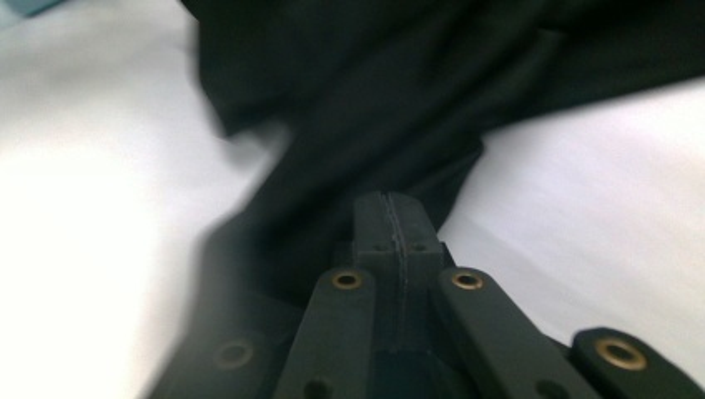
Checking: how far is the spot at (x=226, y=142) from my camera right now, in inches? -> 7in
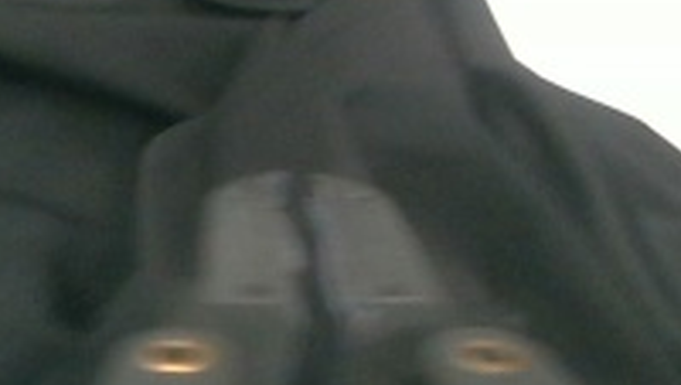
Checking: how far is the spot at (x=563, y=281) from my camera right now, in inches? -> 8in
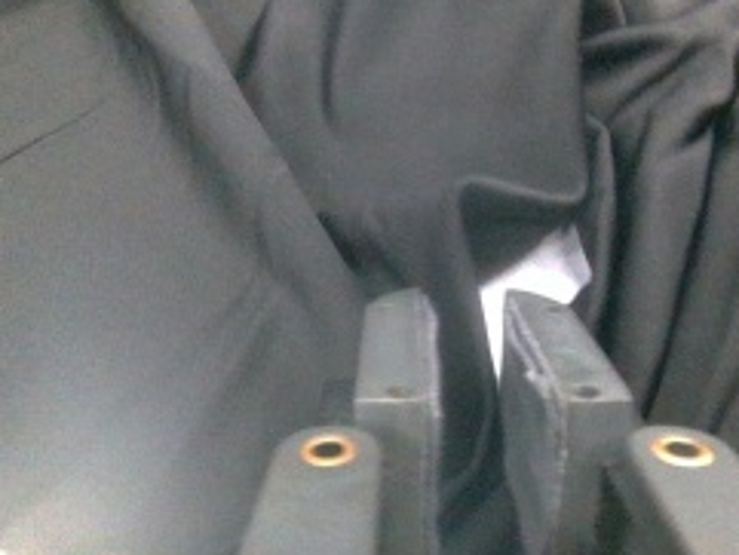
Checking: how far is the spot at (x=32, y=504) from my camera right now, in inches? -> 5in
